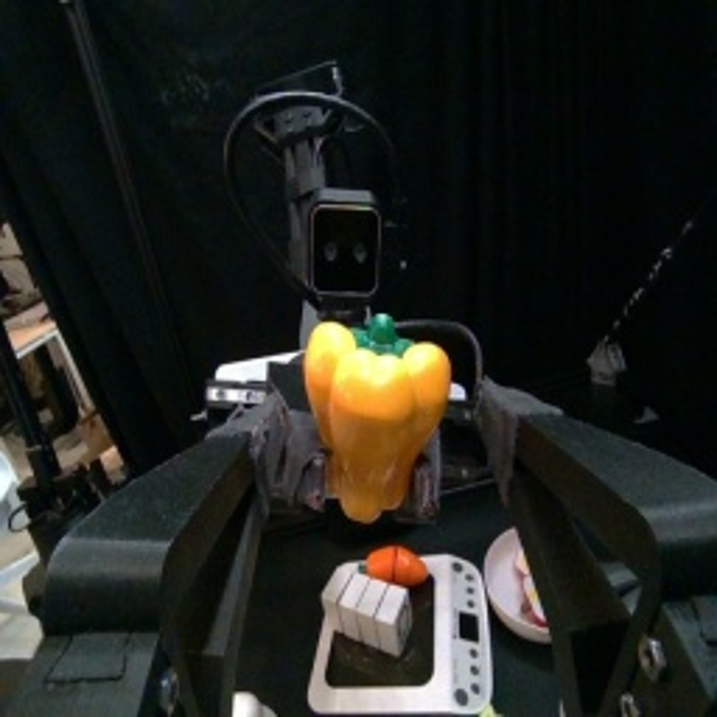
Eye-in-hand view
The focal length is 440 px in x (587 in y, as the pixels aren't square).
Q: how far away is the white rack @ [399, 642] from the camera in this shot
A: 454 millimetres
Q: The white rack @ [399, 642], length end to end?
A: 100 millimetres
